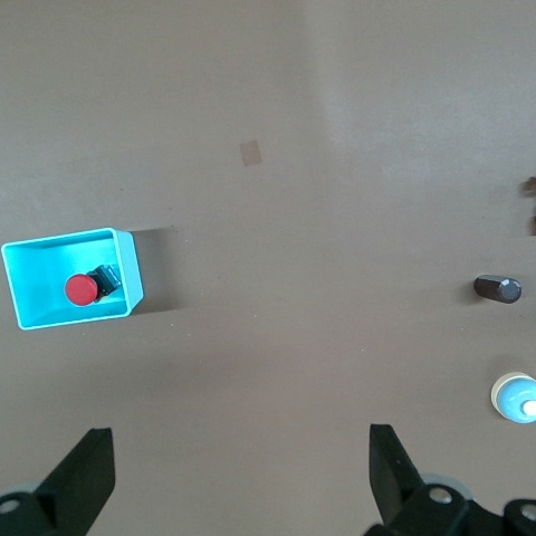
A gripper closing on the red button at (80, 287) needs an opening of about 3.9 cm.
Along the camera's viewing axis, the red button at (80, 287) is 51.0 cm out.
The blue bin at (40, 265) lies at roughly 57.9 cm from the camera.
